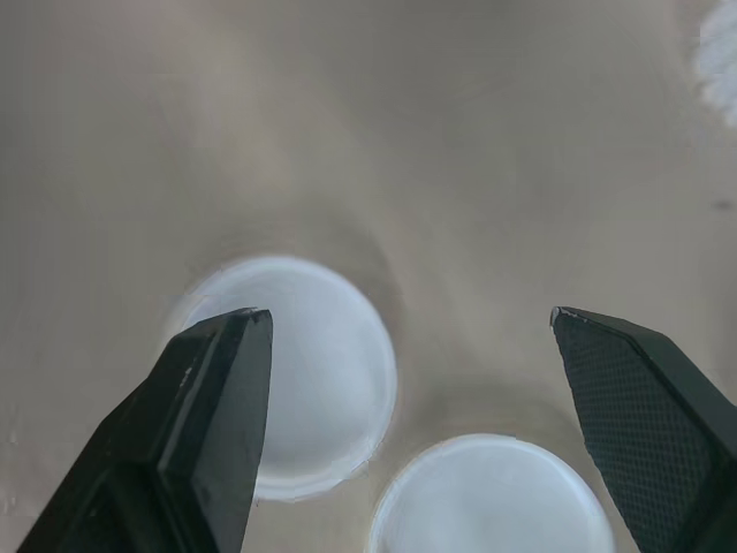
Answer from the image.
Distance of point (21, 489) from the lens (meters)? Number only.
0.12
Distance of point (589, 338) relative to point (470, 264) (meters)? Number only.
0.05
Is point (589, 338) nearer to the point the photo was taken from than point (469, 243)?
Yes.
